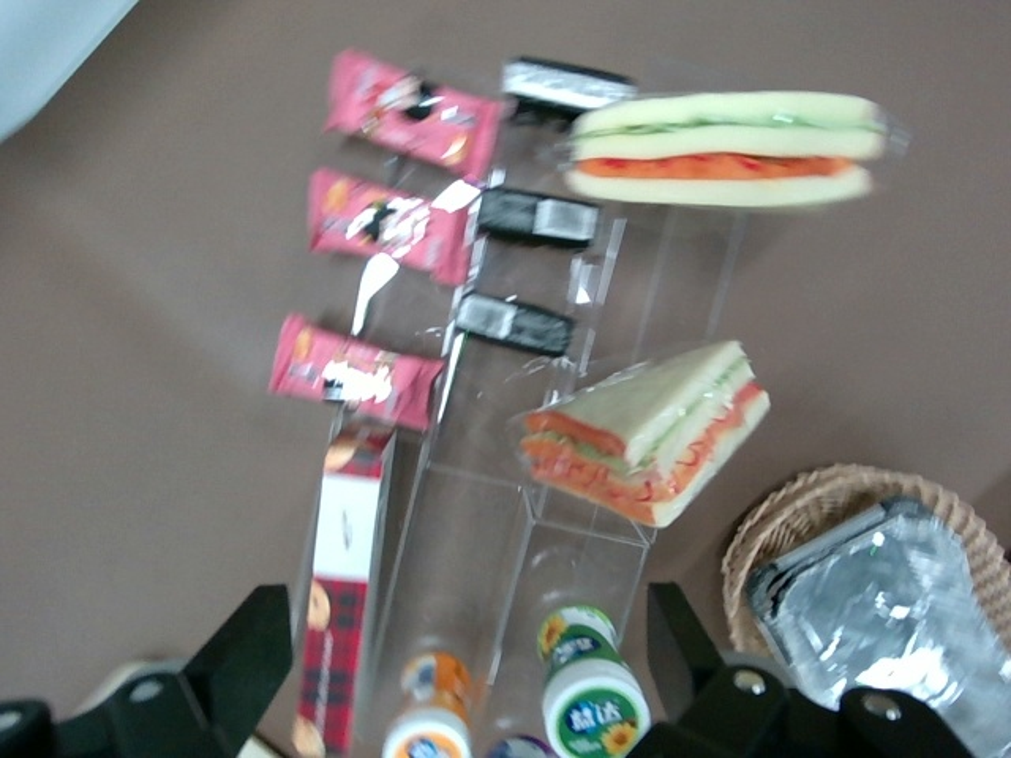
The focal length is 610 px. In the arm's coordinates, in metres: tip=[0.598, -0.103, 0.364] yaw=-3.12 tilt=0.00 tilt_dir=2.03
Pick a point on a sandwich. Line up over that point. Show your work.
Sandwich: at (727, 150)
Going straight down, the gripper lands at: (502, 384)
Error right in the picture ≈ 0.115 m
Error up in the picture ≈ 0.144 m
Picture right, in the arm's axes = (cos(yaw), sin(yaw)) = (cos(-3.12), sin(-3.12)) = (-1.000, -0.022)
Picture up, in the arm's axes = (-sin(yaw), cos(yaw)) = (0.022, -1.000)
Move = error right · picture right + error up · picture up = 0.115 · (-1.000, -0.022) + 0.144 · (0.022, -1.000) = (-0.112, -0.147) m
Goal = tip + move = (0.598, -0.103) + (-0.112, -0.147) = (0.486, -0.250) m
Distance to move = √((-0.112)² + (-0.147)²) = 0.185 m
Lined up before moving (within 0.02 m)? 0.185 ≥ 0.02, so no
